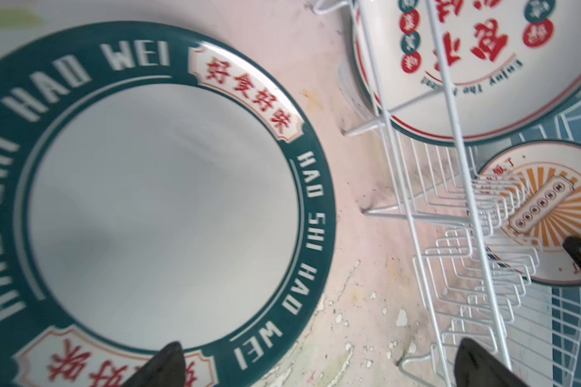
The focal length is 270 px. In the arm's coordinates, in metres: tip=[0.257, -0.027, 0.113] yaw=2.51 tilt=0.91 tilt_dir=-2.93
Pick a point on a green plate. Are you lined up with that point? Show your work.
Green plate: at (161, 218)
Where the gripper would land if lowered vertically: (206, 304)
Error right in the image ~ -0.028 m
Error up in the image ~ 0.049 m
Image right, in the arm's axes = (cos(yaw), sin(yaw)) = (cos(2.51), sin(2.51)) = (-0.807, 0.590)
Image up, in the arm's axes = (-sin(yaw), cos(yaw)) = (-0.590, -0.807)
Move = error right * image right + error up * image up = -0.028 * (-0.807, 0.590) + 0.049 * (-0.590, -0.807) = (-0.006, -0.056) m
Goal = tip + move = (0.257, -0.027) + (-0.006, -0.056) = (0.251, -0.083) m
Distance to move = sqrt((-0.006)**2 + (-0.056)**2) = 0.056 m
Lined up (within 0.02 m)? 0.056 >= 0.02, so no
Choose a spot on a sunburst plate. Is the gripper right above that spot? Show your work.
Sunburst plate: at (564, 218)
Where the gripper would land if lowered vertically: (206, 304)
Error right in the image ~ 0.384 m
Error up in the image ~ 0.061 m
Image right, in the arm's axes = (cos(yaw), sin(yaw)) = (cos(2.51), sin(2.51)) = (-0.807, 0.590)
Image up, in the arm's axes = (-sin(yaw), cos(yaw)) = (-0.590, -0.807)
Move = error right * image right + error up * image up = 0.384 * (-0.807, 0.590) + 0.061 * (-0.590, -0.807) = (-0.346, 0.177) m
Goal = tip + move = (0.257, -0.027) + (-0.346, 0.177) = (-0.089, 0.150) m
Distance to move = sqrt((-0.346)**2 + 0.177**2) = 0.389 m
Lined up (within 0.02 m)? 0.389 >= 0.02, so no
